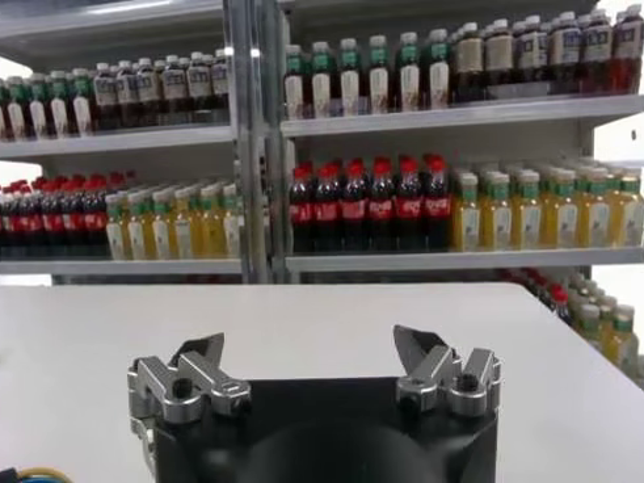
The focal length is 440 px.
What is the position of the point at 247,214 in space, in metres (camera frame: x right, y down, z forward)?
(-0.189, -0.067, 1.087)

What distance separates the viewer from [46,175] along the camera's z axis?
5.243 ft

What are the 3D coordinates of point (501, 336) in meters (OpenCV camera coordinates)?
(0.211, 0.112, 0.522)

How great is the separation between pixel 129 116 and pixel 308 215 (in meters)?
0.591

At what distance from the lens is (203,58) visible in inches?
45.96

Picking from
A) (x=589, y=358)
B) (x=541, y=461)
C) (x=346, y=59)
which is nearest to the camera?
(x=541, y=461)

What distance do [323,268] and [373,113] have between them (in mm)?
418

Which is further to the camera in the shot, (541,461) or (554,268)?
(554,268)

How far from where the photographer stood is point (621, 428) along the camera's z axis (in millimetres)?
361

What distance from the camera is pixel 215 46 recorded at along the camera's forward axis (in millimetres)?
1359

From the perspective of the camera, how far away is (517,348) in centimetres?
49.4

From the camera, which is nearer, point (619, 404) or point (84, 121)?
point (619, 404)

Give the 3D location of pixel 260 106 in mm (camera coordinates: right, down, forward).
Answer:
(-150, -324, 1047)

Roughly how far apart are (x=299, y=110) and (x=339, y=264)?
1.333 feet

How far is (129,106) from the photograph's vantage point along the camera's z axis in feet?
3.945

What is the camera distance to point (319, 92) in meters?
1.122

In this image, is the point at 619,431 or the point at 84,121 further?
the point at 84,121

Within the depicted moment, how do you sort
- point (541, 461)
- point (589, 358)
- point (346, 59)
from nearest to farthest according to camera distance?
point (541, 461), point (589, 358), point (346, 59)

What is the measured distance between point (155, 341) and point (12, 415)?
16.9 centimetres

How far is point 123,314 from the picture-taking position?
0.628m

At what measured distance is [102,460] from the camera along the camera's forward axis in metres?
0.334

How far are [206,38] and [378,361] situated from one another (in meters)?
1.226

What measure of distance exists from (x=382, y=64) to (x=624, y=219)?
2.255 feet
